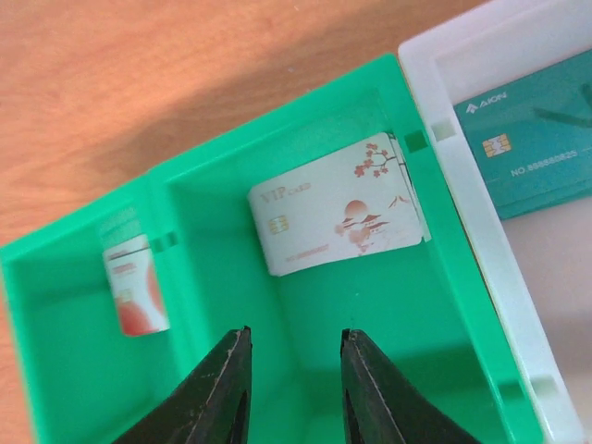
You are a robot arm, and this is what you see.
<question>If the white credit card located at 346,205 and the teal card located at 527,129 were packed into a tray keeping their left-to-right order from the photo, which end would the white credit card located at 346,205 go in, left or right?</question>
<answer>left</answer>
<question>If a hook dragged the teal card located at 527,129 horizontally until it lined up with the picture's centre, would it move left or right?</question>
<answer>left</answer>
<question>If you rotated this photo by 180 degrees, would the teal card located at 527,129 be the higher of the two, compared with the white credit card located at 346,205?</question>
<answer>no</answer>
